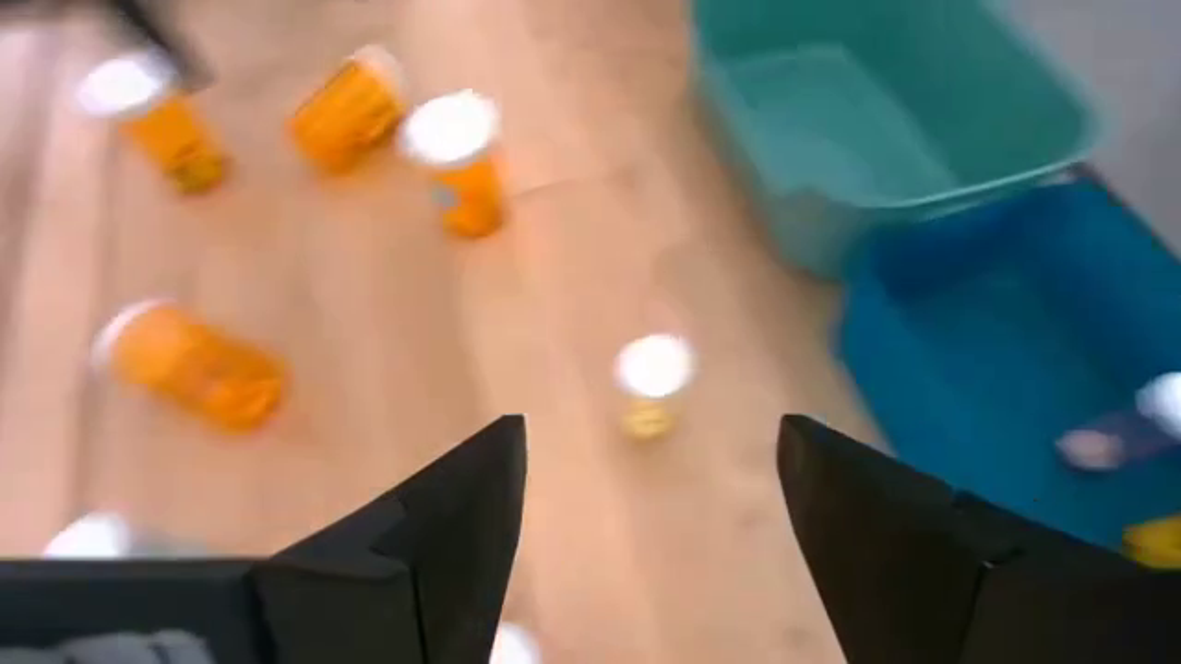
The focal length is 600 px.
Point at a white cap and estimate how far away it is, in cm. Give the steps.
Pixel: (654, 362)
Endpoints: (617, 366), (692, 366)
Span in the image = 692 - 617 = 75 px
True span: about 2.9 cm
Distance = focal length * true span / span in the image = 600 * 2.9 / 75 = 23.2 cm
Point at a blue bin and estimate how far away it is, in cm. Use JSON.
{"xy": [1010, 329], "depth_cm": 30.4}
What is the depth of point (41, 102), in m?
0.400
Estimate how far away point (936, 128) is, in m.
0.349
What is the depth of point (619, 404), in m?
0.291
